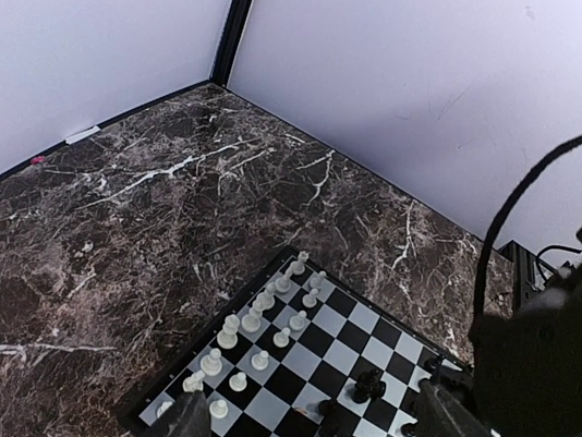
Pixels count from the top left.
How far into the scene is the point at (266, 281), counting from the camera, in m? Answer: 0.408 m.
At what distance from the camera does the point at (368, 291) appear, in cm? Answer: Its depth is about 46.7 cm.
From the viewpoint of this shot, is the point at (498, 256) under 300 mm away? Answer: no
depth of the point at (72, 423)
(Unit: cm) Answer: 24.9 cm or so.
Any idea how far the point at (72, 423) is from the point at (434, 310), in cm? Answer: I'd say 44.8 cm.
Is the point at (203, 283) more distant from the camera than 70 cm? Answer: no
